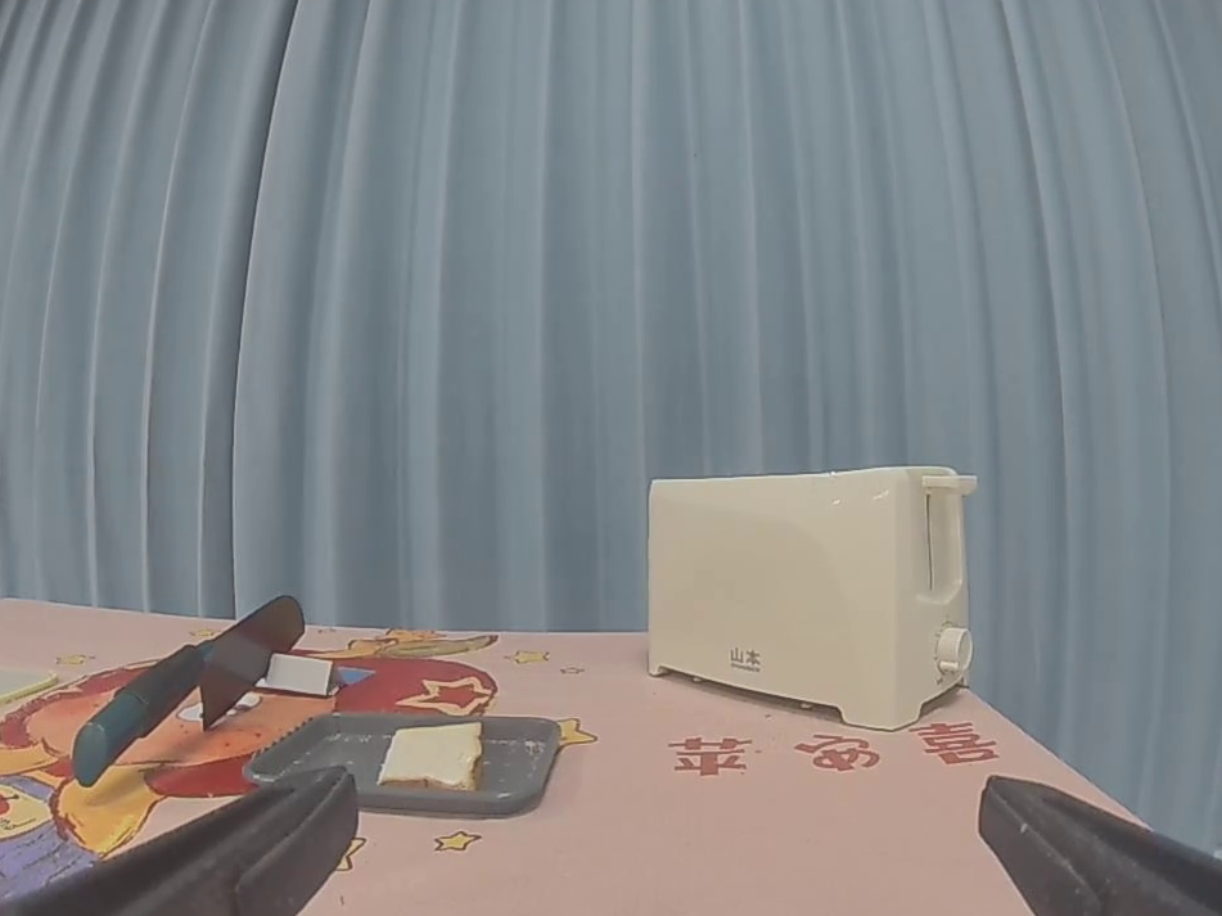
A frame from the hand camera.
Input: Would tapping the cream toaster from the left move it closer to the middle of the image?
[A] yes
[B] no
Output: B
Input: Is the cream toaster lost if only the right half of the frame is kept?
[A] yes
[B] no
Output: B
